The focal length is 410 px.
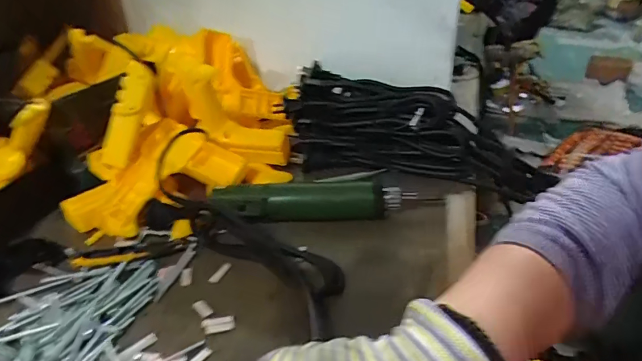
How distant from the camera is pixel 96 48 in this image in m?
0.510

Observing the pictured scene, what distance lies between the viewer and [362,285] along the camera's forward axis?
37.4 centimetres

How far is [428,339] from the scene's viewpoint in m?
0.215

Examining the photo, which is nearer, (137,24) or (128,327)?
(128,327)

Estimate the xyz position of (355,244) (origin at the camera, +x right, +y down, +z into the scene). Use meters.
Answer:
(0.035, 0.064, 0.413)

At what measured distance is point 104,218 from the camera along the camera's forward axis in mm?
444

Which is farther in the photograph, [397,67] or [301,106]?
[397,67]

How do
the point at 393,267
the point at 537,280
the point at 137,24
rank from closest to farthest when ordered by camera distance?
1. the point at 537,280
2. the point at 393,267
3. the point at 137,24

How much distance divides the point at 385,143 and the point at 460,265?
7.84 inches

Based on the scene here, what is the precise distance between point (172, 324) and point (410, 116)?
13.94 inches

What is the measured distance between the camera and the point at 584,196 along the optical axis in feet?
0.961

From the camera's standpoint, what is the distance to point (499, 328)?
0.765ft

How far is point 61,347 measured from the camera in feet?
1.030

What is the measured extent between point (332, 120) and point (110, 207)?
0.289 metres

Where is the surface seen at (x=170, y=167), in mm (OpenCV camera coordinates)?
(-170, -14, 466)

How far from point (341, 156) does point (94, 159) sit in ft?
0.953

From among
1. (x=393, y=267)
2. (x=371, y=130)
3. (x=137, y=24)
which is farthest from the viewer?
(x=137, y=24)

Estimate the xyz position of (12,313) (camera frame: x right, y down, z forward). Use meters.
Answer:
(-0.263, 0.114, 0.352)

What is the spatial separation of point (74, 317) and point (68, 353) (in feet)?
0.104

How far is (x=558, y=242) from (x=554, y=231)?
1.0cm

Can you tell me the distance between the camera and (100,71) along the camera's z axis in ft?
1.761

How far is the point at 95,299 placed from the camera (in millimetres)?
354
